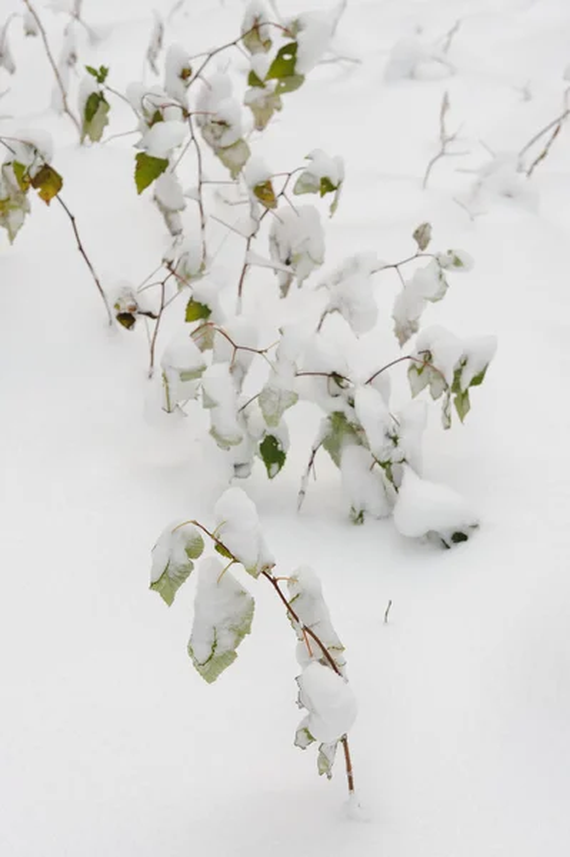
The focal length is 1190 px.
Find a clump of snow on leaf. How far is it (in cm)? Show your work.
Position in the image: (219, 619)
Edges: (210, 682), (219, 560)
Apparent span = √((219 - 210)² + (682 - 560)²) = 122 px
Real span ≈ 5.9 cm
Depth = focal length · real span / apparent span = 1190 · 5.9 / 122 = 57.5 cm
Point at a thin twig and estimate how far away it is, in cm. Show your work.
Position in the image: (299, 623)
Edges: (193, 520), (353, 792)
Apparent span = √((353 - 193)² + (792 - 520)²) = 316 px
Real span ≈ 15.7 cm
Depth = focal length · real span / apparent span = 1190 · 15.7 / 316 = 59.1 cm
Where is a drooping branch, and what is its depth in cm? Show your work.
Position in the image: (86, 257)
Edges: (57, 194), (112, 323)
Apparent span = √((112 - 57)² + (323 - 194)²) = 140 px
Real span ≈ 11.1 cm
Depth = focal length · real span / apparent span = 1190 · 11.1 / 140 = 94.3 cm
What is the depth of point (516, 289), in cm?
110.1
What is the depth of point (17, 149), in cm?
87.5
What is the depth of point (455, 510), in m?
0.790
